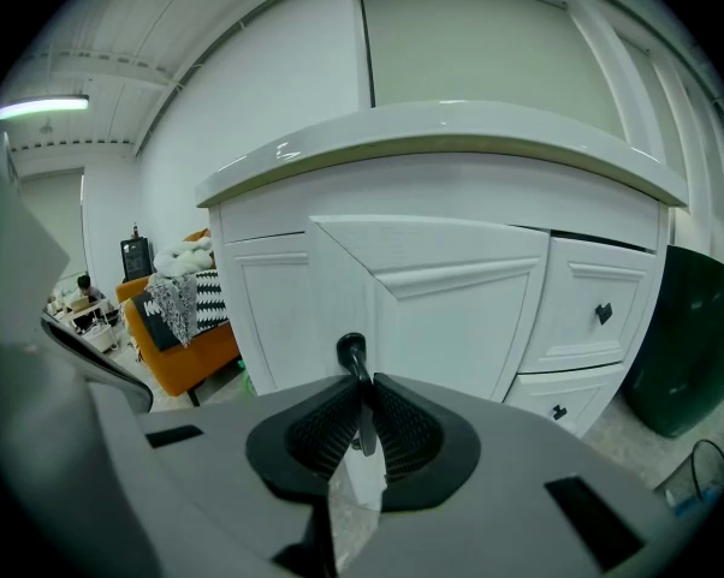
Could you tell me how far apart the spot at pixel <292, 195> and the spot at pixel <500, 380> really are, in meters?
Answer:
0.446 m
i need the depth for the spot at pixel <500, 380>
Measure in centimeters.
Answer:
23.0 cm
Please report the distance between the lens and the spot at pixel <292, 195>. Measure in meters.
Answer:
0.261 m
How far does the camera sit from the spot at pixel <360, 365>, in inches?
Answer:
4.1 in
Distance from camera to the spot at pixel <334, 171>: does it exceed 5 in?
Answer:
yes
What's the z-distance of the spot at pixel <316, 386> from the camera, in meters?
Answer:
0.090 m
